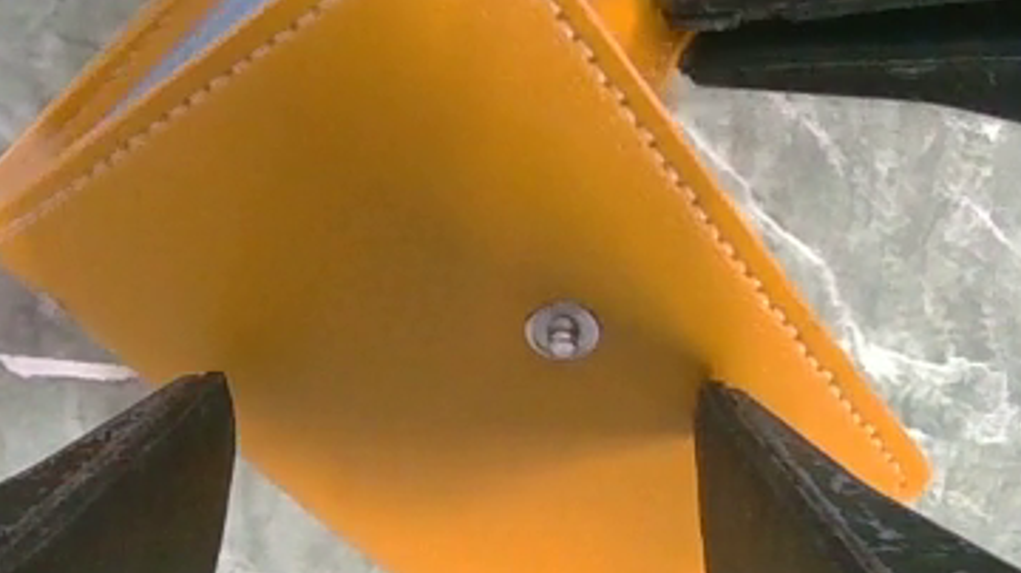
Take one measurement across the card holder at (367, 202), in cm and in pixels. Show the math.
Actual size ≈ 8.2 cm
Edges: (309, 510), (679, 46)
Size in the image = √((679 - 309)² + (510 - 46)²) = 593 px
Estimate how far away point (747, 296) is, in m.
0.145
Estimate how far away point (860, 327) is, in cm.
22.6
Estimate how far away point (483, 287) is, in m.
0.141
